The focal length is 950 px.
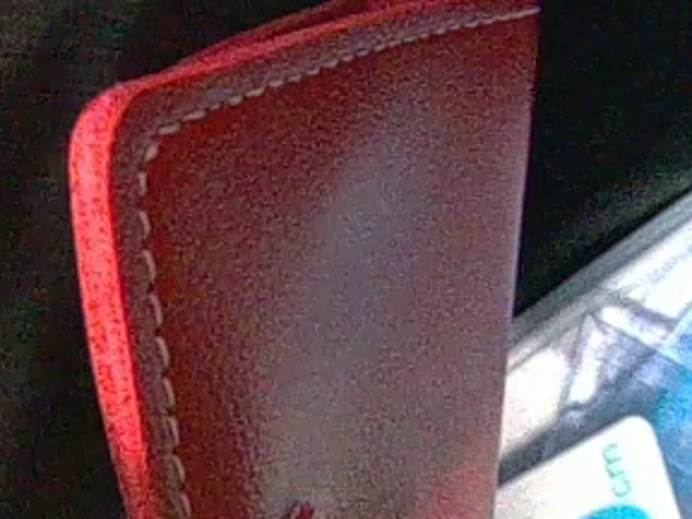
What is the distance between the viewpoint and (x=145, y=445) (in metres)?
0.07

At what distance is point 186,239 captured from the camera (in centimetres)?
6.7

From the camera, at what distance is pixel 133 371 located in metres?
0.06

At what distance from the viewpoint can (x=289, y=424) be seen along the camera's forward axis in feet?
0.27

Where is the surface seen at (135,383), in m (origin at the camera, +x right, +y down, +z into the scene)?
(-0.015, 0.009, 0.064)

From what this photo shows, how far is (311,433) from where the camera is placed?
0.09 metres

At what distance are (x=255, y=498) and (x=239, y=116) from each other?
0.104ft

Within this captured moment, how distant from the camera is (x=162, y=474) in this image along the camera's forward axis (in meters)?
0.07

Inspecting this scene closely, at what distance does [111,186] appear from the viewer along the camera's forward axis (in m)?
0.06

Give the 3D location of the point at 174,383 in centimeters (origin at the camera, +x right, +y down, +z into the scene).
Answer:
(-1.2, 0.9, 6.7)

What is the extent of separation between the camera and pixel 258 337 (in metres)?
0.08

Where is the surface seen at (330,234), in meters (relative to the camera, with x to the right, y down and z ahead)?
(-0.002, -0.002, 0.086)

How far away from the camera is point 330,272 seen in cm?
8.7
